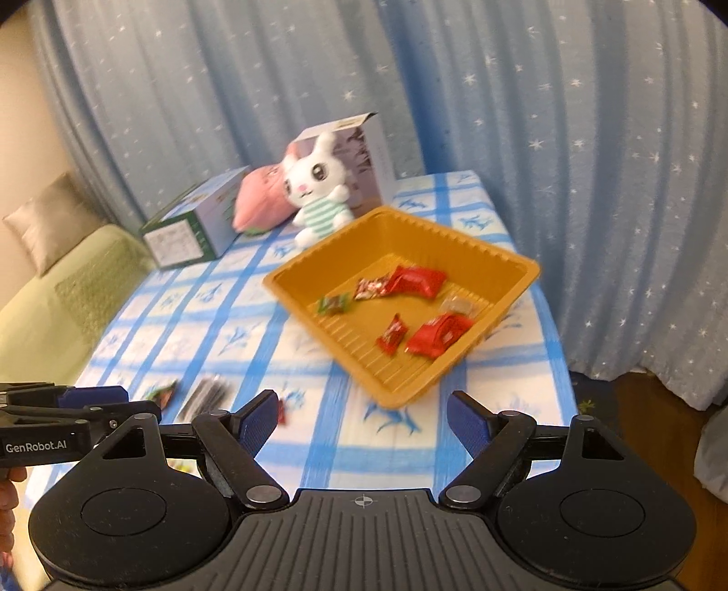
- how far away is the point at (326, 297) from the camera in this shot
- 17.9 inches
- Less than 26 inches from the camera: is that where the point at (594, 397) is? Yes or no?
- no
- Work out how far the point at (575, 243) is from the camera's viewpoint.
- 26.6 inches
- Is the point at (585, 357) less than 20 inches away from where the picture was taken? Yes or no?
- no
